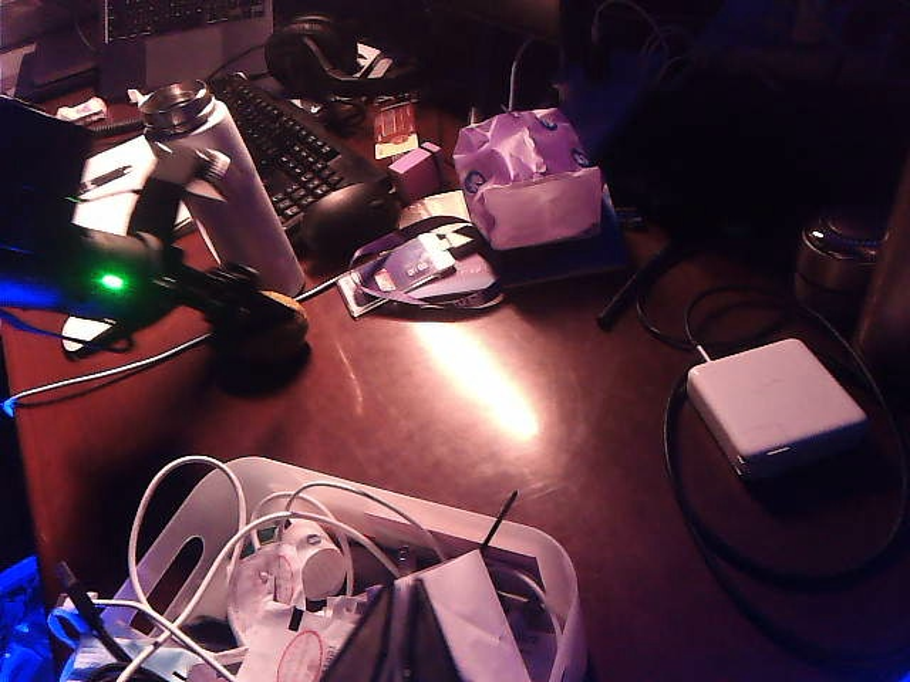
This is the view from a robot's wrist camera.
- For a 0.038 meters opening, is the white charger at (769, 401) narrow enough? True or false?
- False.
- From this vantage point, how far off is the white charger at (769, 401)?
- 0.407 meters.
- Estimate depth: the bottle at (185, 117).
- 0.495 meters.
